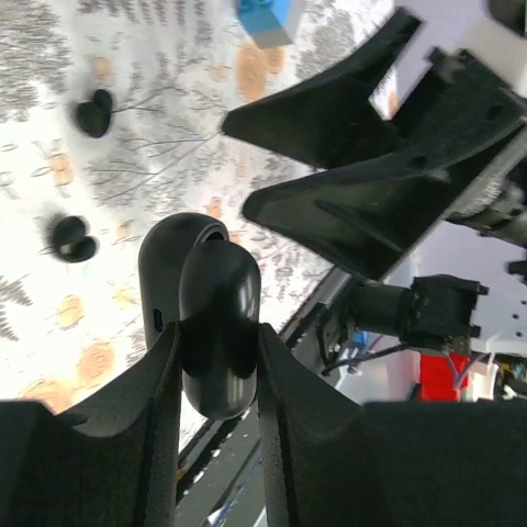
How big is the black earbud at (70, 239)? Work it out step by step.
Physical span: about 2.5 cm
Edge pixels: (59, 220), (84, 261)
Apparent span = sqrt((84 - 59)^2 + (261 - 220)^2) = 48 px
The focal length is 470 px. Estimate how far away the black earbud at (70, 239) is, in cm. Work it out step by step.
Depth = focal length * physical span / apparent span = 470 * 2.5 / 48 = 24.5 cm
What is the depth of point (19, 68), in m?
0.223
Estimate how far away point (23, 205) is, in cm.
23.3
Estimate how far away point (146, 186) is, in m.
0.300
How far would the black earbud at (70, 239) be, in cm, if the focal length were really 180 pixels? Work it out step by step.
Depth = focal length * physical span / apparent span = 180 * 2.5 / 48 = 9.4 cm
